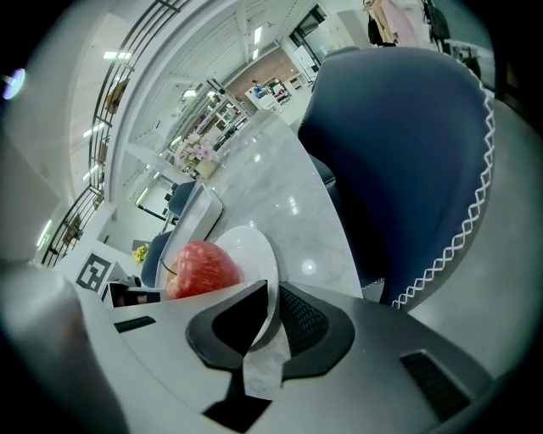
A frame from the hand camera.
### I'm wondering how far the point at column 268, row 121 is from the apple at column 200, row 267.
Straight line: 539 millimetres.

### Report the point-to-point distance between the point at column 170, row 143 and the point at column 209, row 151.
Estimated: 3320 millimetres.

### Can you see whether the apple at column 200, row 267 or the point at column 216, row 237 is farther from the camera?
That's the point at column 216, row 237.

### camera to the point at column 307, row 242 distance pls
125 millimetres.

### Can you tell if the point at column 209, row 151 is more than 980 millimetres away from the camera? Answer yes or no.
No.

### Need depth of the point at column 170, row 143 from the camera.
It's roughly 2355 millimetres from the lens.

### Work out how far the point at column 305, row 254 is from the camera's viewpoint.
120 millimetres from the camera.

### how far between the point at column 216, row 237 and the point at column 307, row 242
~195 millimetres

